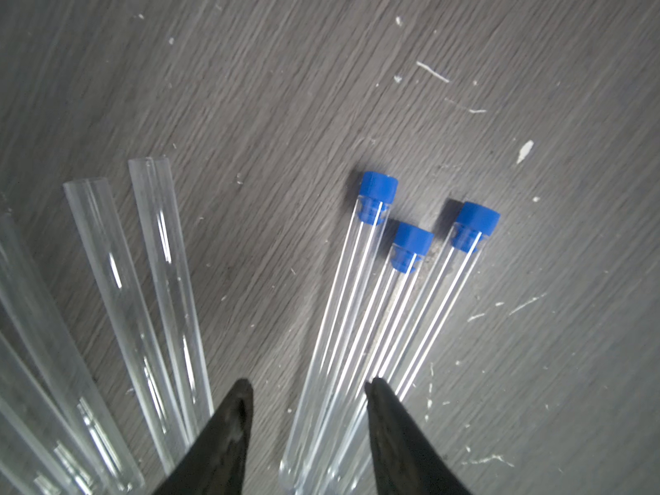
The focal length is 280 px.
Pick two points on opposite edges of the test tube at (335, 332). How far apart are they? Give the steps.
Actual span ≈ 1.6 cm
Edge pixels: (320, 328), (349, 337)
Apparent span = √((349 − 320)² + (337 − 328)²) = 30 px
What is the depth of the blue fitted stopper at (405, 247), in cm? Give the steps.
Actual span ≈ 1.4 cm
Edge pixels: (394, 244), (425, 255)
Apparent span = √((425 − 394)² + (255 − 244)²) = 33 px
Distance from the camera = focal length × actual span ÷ apparent span = 280 × 1.4 ÷ 33 = 11.9 cm
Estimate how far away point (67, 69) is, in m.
0.115
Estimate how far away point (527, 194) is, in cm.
13.4
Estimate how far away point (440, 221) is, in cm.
13.5
